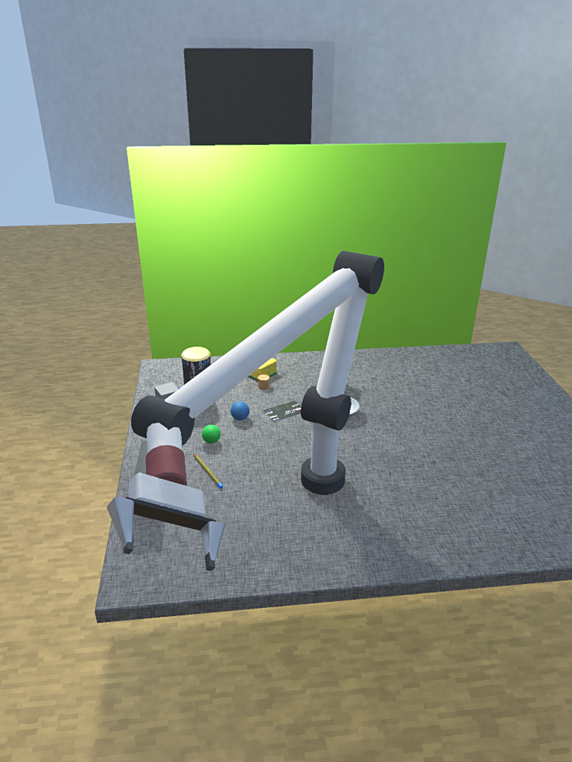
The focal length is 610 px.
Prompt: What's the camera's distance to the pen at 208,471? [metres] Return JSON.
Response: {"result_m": 1.21}

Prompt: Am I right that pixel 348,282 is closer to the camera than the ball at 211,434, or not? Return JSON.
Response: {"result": true}

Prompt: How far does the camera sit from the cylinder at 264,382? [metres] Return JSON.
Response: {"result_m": 1.48}

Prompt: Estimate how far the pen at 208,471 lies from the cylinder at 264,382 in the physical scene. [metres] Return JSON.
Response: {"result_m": 0.34}

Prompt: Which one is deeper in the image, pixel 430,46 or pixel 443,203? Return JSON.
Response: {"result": "pixel 430,46"}

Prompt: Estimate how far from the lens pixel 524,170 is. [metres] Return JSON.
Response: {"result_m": 3.83}

